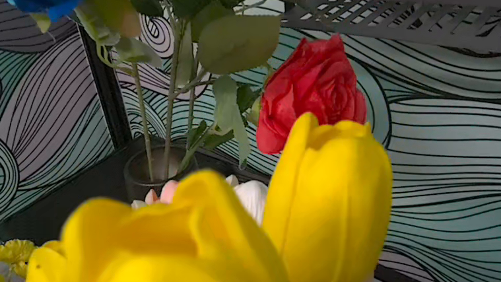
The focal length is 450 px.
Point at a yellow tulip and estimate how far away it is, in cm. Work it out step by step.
Location: (330, 195)
Edge pixels: (267, 195), (388, 218)
Span in pixels = sqrt((388 - 267)^2 + (218 - 195)^2) = 123 px
Physical span ≈ 3.0 cm
Distance = focal length * physical span / span in pixels = 450 * 3.0 / 123 = 11.0 cm
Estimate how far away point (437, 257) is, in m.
0.545
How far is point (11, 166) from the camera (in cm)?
71.2
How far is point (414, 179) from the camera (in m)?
0.524
